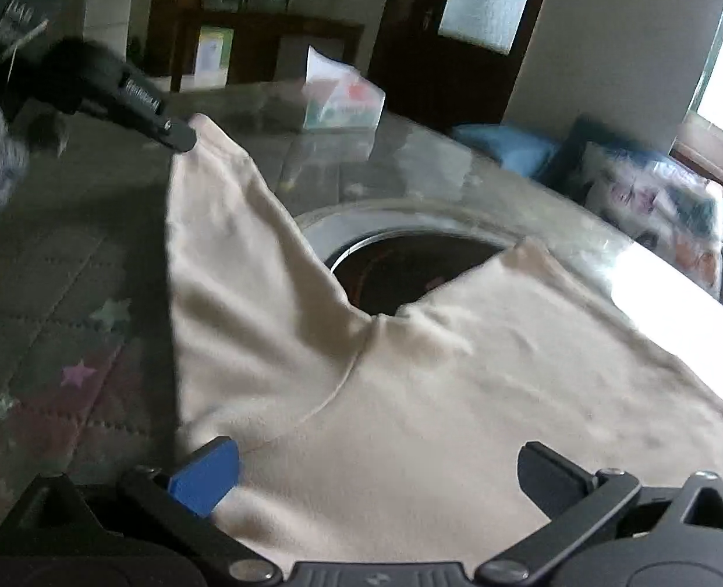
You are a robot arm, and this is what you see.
Depth of the table seen at [59, 287] from the viewer? Report lengths in centimeters. A rough figure will do. -> 21
please estimate depth for the point at [562, 428]
Report lengths in centimeters. A rough figure will do. -> 20
What's the depth to the point at [339, 449]? Report lengths in centimeters. A rough figure will do. -> 16
